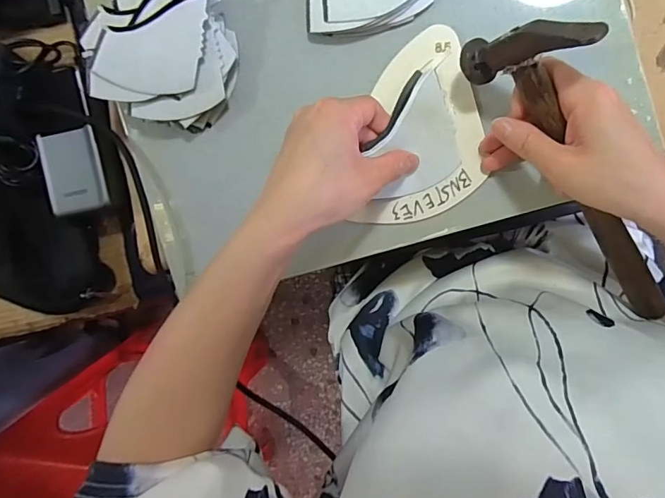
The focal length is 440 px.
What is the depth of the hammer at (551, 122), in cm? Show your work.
Edges: (580, 21), (643, 318)
Real span across the view: about 20.1 cm
Apparent span = sqrt((643 - 580)^2 + (318 - 21)^2) = 304 px
Depth = focal length * real span / apparent span = 440 * 20.1 / 304 = 29.1 cm
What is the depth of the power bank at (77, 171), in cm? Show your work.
Edges: (62, 132), (81, 213)
Real span across the view: about 7.1 cm
Apparent span = sqrt((81 - 62)^2 + (213 - 132)^2) = 83 px
Depth = focal length * real span / apparent span = 440 * 7.1 / 83 = 37.6 cm
